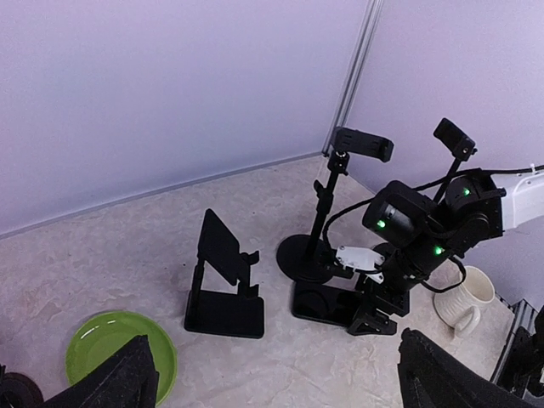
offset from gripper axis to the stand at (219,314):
left by 8 centimetres / down by 24 centimetres
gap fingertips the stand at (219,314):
34 centimetres
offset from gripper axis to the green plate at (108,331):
left by 22 centimetres / down by 22 centimetres
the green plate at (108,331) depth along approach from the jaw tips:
17 centimetres
